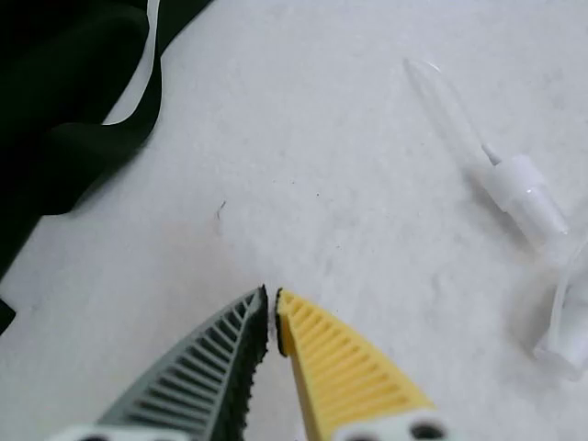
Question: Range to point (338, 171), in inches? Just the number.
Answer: 9.5

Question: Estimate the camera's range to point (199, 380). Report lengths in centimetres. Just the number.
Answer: 9.0

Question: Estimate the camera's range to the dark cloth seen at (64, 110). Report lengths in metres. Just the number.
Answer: 0.284

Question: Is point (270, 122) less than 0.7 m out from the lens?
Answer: yes

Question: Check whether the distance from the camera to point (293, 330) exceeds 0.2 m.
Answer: no

